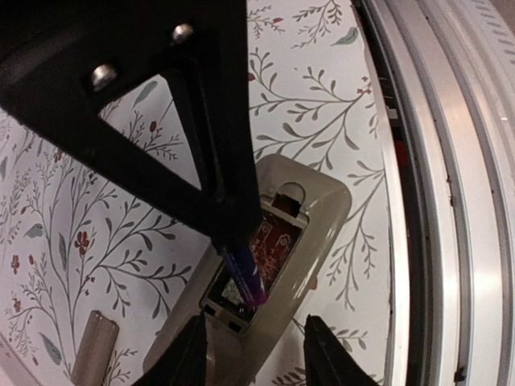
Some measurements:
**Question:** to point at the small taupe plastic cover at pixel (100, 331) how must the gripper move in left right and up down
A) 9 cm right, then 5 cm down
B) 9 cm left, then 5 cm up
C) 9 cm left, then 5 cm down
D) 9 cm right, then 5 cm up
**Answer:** C

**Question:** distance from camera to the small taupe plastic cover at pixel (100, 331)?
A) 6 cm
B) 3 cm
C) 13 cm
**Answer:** C

